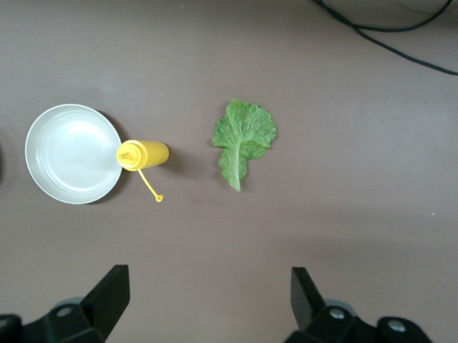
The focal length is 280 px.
Prompt: If this photo were flipped top-to-bottom, would the yellow squeeze bottle at (136, 155) appear to the left or right of the green lettuce leaf?
Response: left

Prompt: A speaker who always confuses left and right asks for 'the left one' of the green lettuce leaf and the yellow squeeze bottle at (136, 155) in this picture. Which do they actually want, the green lettuce leaf or the yellow squeeze bottle at (136, 155)?
Response: the green lettuce leaf

